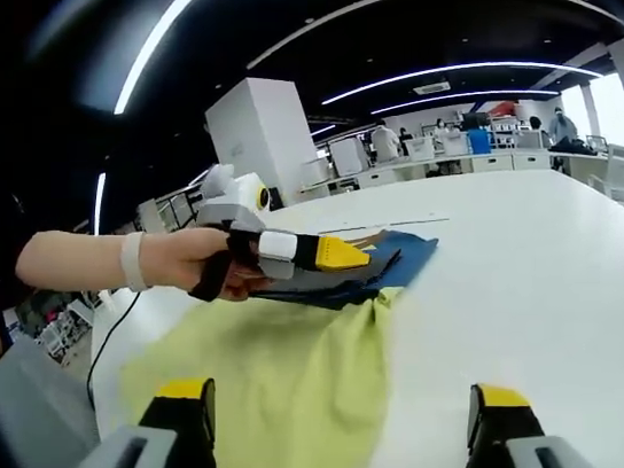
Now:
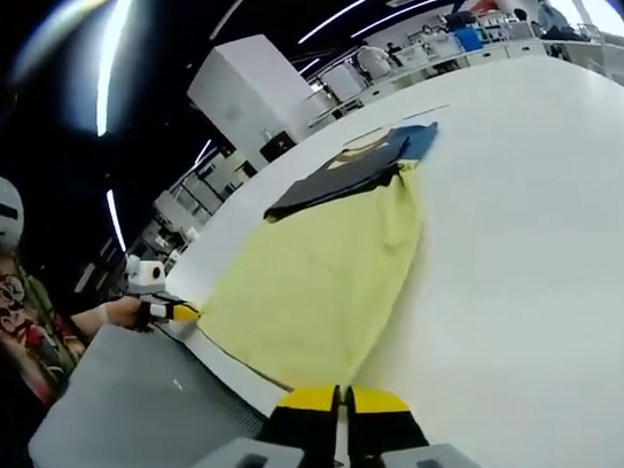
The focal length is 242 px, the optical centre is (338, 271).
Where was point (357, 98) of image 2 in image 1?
[355, 176]
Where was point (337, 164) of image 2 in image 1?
hidden
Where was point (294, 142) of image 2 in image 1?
[282, 204]
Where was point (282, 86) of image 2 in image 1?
[291, 141]
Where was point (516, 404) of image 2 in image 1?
out of view
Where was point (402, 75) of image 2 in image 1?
[405, 164]
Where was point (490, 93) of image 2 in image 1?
[498, 214]
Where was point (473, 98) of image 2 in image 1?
[477, 216]
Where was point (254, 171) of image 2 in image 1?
hidden
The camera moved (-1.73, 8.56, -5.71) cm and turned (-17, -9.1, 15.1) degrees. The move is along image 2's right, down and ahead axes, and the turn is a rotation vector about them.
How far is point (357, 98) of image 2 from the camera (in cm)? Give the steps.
In image 1: (355, 176)
Lens distortion: too large to triangulate
Depth ≈ 200.8 cm
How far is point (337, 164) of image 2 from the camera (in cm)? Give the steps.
In image 1: hidden, so can't triangulate
Depth ≈ 44.0 cm
